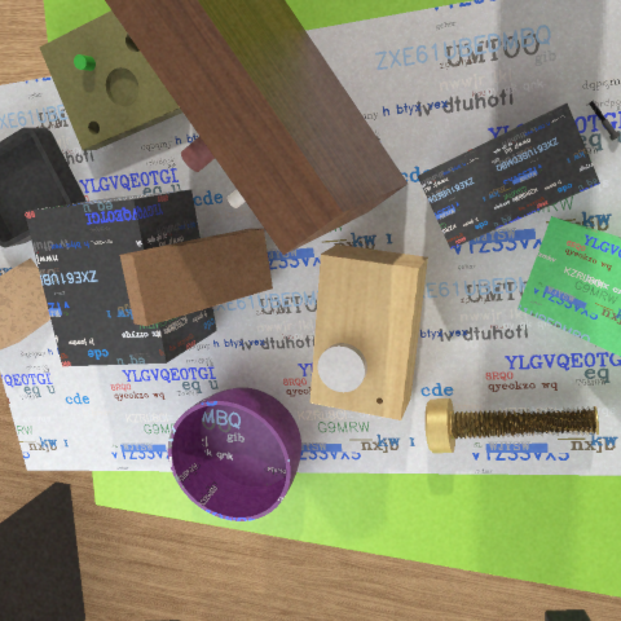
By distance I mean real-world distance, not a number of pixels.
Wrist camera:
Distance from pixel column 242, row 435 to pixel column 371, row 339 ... 0.156 metres
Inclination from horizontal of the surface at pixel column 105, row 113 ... 0°
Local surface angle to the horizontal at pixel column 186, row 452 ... 83°
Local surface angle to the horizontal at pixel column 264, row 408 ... 86°
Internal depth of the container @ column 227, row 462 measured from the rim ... 0.037 metres
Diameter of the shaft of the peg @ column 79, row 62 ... 0.010 metres
